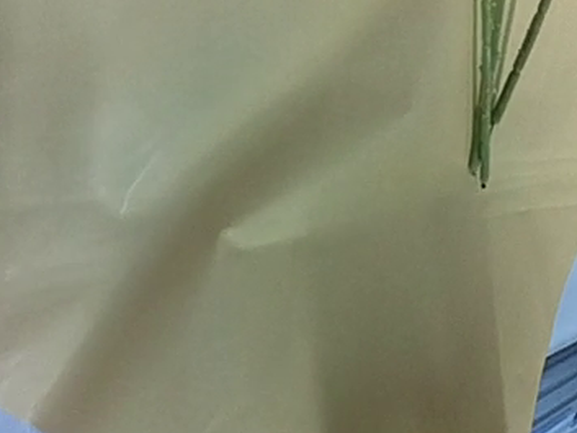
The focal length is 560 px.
(1) How far back from the lens is the spot at x=337, y=67 (meters)?
Solution: Roughly 0.221 m.
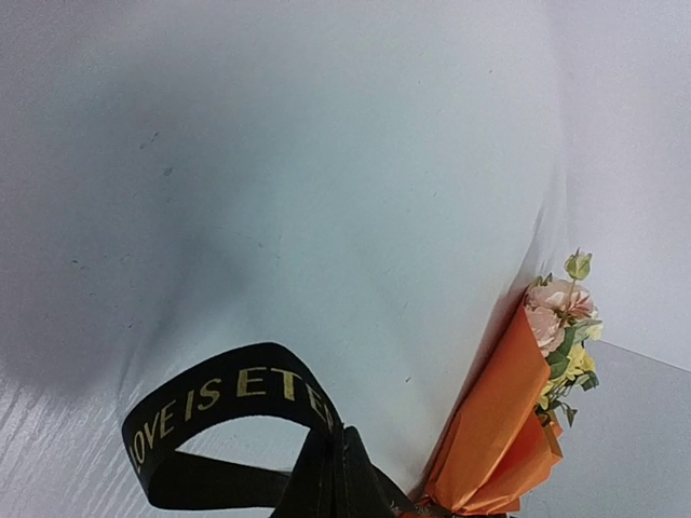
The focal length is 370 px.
(2) How far back from the lens is the spot at x=65, y=152 (meters)?
Solution: Roughly 0.077 m.
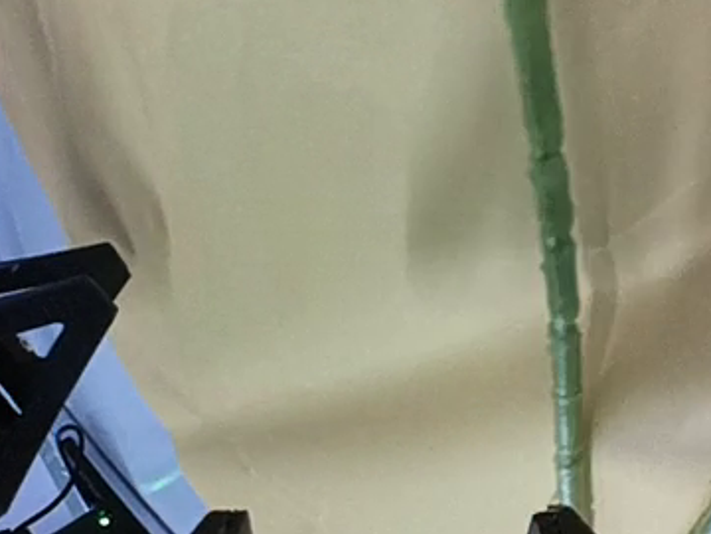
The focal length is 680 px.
(3) How far back from the lens is the spot at x=338, y=436 (meters)?
Solution: Roughly 0.186 m.
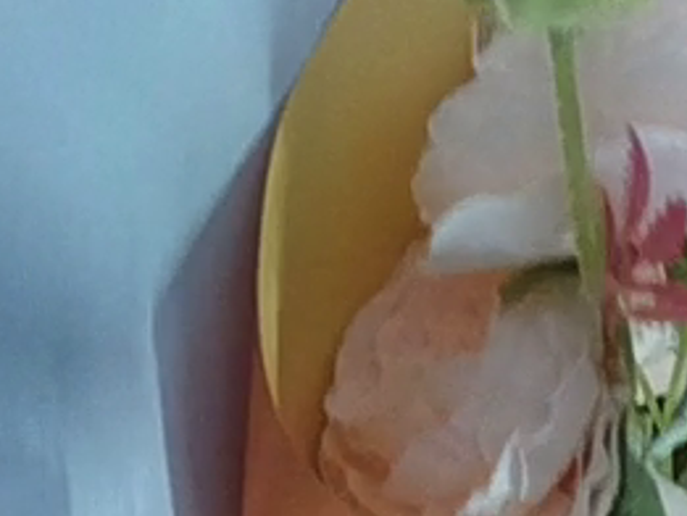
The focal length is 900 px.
(4) How far back from the lens is the spot at x=19, y=267 (meters)?
Solution: Roughly 0.095 m.
